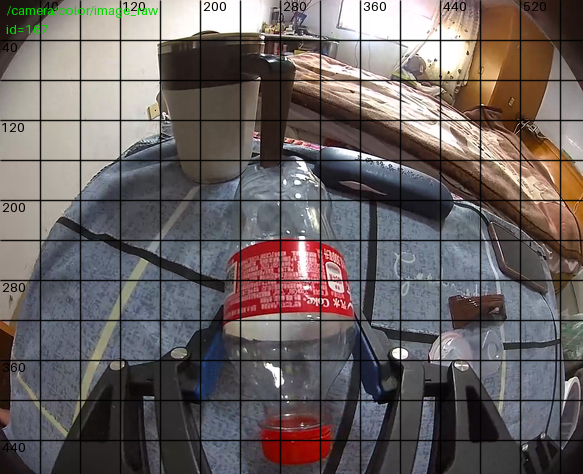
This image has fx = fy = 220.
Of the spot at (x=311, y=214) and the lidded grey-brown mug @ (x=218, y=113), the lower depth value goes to the spot at (x=311, y=214).
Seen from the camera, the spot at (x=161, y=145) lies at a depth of 18.7 cm.
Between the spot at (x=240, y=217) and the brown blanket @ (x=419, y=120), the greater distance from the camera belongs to the brown blanket @ (x=419, y=120).
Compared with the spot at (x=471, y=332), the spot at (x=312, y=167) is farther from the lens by 7.9 cm.
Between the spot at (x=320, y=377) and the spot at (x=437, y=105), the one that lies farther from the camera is the spot at (x=437, y=105).
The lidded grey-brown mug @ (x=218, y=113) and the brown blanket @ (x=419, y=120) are 78.5 cm apart.
